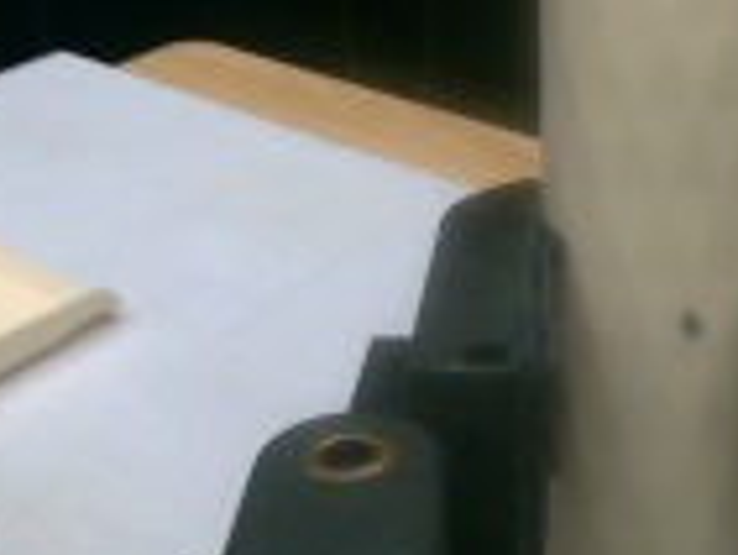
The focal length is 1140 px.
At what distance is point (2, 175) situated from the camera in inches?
22.18

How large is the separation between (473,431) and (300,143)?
0.513 m

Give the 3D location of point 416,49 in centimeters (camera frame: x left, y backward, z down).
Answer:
(-7.2, -162.3, -32.5)

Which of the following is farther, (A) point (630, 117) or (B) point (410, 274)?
(B) point (410, 274)

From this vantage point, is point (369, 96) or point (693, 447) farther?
point (369, 96)

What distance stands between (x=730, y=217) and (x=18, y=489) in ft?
1.087

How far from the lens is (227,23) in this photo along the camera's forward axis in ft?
5.087

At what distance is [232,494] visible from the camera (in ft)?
1.226

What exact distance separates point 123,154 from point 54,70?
11.7cm

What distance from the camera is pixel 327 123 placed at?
0.627 meters

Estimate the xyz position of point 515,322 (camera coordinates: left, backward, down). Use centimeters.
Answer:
(-1.1, -8.4, 0.3)

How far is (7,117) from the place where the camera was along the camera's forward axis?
24.36 inches

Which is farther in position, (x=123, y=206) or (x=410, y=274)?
(x=123, y=206)

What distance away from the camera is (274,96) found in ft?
2.169

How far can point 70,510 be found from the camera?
1.222 feet

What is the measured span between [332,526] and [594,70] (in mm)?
42

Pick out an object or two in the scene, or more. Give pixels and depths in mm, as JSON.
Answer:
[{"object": "brush handle", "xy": [677, 143], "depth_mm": 87}]

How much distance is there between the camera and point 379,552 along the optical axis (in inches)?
2.63
